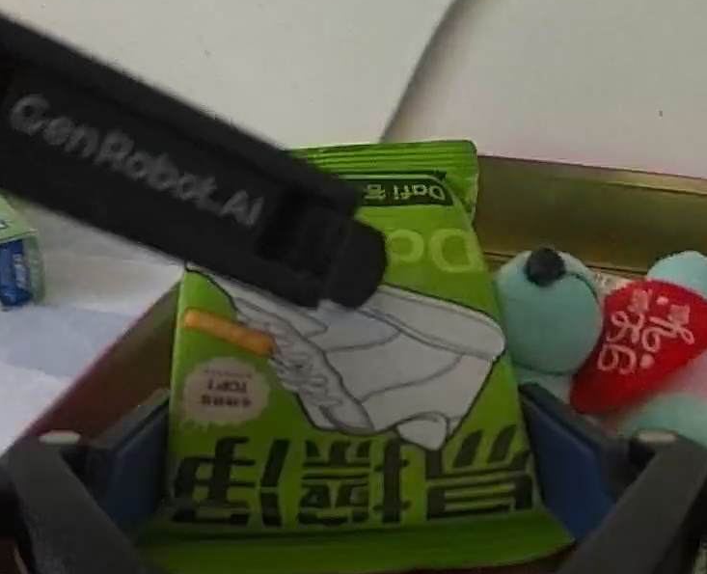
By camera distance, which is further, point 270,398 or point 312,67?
point 312,67

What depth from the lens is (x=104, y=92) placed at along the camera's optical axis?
3.16 inches

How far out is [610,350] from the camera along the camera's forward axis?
15.9 cm

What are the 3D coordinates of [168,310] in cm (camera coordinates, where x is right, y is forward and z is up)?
(-5.9, 22.3, -0.8)

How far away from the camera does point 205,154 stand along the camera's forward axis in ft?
0.305

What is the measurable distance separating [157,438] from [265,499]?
2.2 centimetres

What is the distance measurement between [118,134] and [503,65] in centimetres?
33.8

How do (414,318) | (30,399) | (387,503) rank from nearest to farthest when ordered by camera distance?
(387,503)
(414,318)
(30,399)

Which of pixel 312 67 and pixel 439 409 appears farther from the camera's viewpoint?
pixel 312 67

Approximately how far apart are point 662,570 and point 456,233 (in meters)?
0.102

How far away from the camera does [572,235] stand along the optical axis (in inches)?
14.36

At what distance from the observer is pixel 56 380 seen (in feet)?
0.986

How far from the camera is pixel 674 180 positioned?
335 millimetres

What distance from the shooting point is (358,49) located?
39.6 centimetres

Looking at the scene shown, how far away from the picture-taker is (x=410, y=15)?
1.250 feet

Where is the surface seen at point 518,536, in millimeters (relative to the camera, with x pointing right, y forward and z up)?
(28, 117, -43)

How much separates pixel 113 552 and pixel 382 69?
1.200 ft

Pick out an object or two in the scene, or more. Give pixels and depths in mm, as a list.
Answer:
- green snack packet (339, 400): 128 mm
